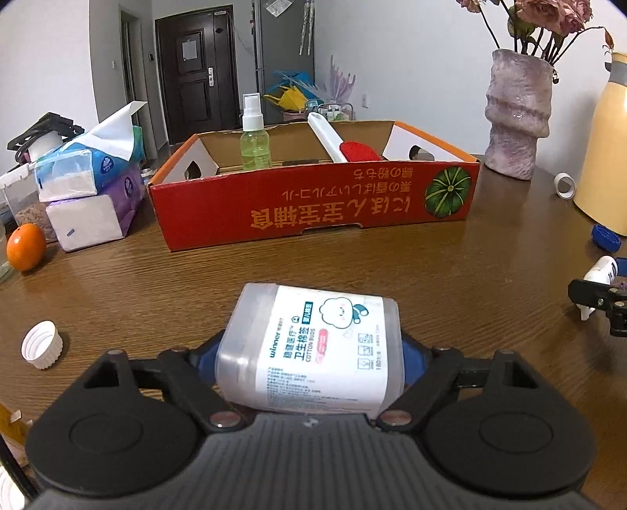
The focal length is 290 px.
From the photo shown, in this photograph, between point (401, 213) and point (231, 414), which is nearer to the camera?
point (231, 414)

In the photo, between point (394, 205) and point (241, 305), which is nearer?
point (241, 305)

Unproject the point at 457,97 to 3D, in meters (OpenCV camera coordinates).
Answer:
(0.529, -0.601, 0.856)

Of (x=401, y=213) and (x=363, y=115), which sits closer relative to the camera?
(x=401, y=213)

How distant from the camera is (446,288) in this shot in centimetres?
21.5

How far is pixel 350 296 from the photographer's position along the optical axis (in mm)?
142

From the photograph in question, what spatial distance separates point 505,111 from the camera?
38.4 centimetres

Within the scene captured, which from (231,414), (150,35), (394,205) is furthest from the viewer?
(150,35)

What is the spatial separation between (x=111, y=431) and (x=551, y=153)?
90.6cm

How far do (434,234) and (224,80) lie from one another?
14.807 feet

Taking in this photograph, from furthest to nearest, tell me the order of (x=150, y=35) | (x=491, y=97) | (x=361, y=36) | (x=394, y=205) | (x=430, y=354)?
(x=150, y=35) → (x=361, y=36) → (x=491, y=97) → (x=394, y=205) → (x=430, y=354)

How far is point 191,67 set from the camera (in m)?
3.357

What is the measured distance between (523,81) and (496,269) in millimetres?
377

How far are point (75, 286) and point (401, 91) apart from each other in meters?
1.451

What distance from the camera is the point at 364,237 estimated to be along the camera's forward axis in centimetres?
27.5

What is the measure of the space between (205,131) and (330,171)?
4535mm

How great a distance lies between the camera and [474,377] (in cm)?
8.4

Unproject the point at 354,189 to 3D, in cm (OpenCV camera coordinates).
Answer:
(3.8, -6.5, 25.7)

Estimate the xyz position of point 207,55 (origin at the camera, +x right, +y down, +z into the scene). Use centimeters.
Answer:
(-153.8, -302.0, 332.3)

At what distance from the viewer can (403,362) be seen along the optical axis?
0.114m

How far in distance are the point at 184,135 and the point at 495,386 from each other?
4.796 metres

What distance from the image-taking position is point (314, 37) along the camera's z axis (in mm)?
2202

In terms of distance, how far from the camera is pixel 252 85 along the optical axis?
379.3 centimetres
